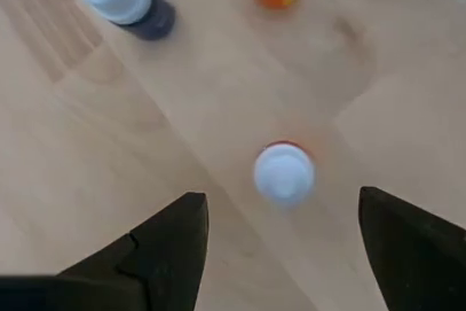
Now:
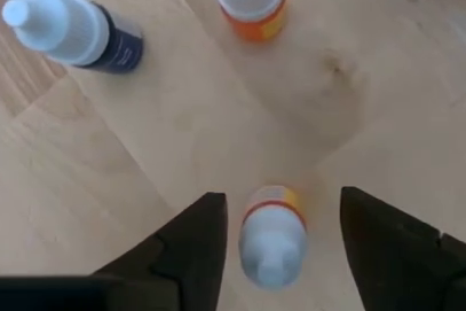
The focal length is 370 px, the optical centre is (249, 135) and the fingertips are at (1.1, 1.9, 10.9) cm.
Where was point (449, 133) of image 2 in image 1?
[450, 85]
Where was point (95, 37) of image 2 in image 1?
out of view
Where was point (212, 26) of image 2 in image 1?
out of view
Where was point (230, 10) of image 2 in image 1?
out of view
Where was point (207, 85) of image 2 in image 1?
[232, 48]
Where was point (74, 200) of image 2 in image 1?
[111, 159]
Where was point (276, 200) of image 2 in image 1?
[291, 142]
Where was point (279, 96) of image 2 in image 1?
[297, 58]
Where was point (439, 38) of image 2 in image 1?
[437, 0]
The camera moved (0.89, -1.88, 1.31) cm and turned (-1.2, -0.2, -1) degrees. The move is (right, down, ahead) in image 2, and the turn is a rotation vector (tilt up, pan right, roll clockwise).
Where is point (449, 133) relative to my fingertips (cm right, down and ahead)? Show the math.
Match in image 1: (450, 85)
Lens distortion: small
Without the rotation = (450, 85) rotated by (1.2, 0.2, 1) degrees = (453, 81)
Shift in y = 81 - 133 = -52 px
Pixels from centre = 81 - 135 = -54 px
Depth = (focal length * move down - pixels from centre * move ahead) / shift = (370 * (-1.88) - (-54) * 1.31) / (-52) = (-695.6 - (-70.74)) / (-52) = -624.86 / (-52) = 12.0 cm
Right of the camera = (x - centre x) * depth / focal length = (449 - 249) * 12.0 / 370 = 6.5 cm
Down from the camera = (y - centre y) * depth / focal length = (133 - 135) * 12.0 / 370 = -0.1 cm
From the fingertips = (right, down, depth) - fingertips = (6.5, -0.1, 12.0) - (1.1, 1.9, 10.9) = (5.4, -2.0, 1.1) cm
Would the fingertips close on that exact spot? no
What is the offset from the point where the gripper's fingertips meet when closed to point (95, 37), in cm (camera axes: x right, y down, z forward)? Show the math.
Match in image 1: out of view, so can't triangulate
Estimated depth ≈ 9.5 cm
Right of the camera = (x - centre x) * depth / focal length = (95 - 249) * 9.5 / 370 = -4.0 cm
Down from the camera = (y - centre y) * depth / focal length = (37 - 135) * 9.5 / 370 = -2.5 cm
From the fingertips = (right, down, depth) - fingertips = (-4.0, -2.5, 9.5) - (1.1, 1.9, 10.9) = (-5.1, -4.4, -1.4) cm
Would the fingertips close on that exact spot? no
